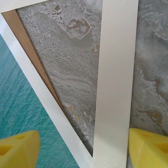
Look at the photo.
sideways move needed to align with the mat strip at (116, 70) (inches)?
It comes to 0.9 in to the right.
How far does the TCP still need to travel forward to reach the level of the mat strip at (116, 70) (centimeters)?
Approx. 2.4 cm.
